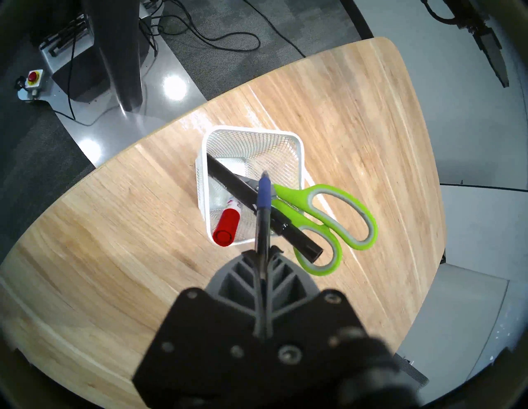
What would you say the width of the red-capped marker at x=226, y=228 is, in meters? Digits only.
0.016

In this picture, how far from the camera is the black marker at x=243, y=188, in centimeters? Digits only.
19.2

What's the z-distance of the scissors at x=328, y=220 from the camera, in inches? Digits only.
6.8

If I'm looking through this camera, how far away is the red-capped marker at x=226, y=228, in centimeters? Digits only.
15.6

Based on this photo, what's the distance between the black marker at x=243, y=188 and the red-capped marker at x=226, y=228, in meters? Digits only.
0.050

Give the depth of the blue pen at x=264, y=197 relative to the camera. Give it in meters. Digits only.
0.151

